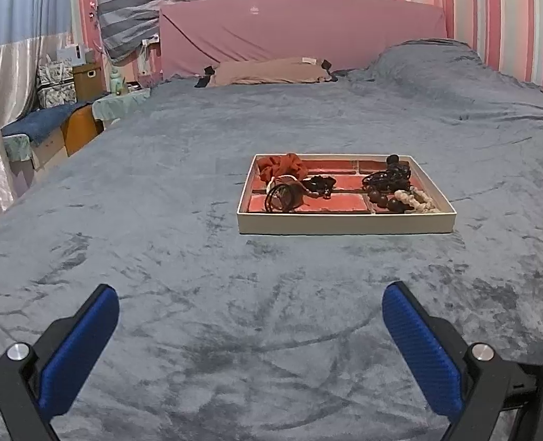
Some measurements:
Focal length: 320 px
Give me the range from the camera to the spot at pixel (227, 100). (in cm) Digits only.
126.8
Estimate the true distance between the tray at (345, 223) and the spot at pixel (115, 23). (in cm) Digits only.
217.0
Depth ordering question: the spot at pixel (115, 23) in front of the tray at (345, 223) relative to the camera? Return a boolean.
False
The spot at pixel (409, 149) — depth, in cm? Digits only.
74.9
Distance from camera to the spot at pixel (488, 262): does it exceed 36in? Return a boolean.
False
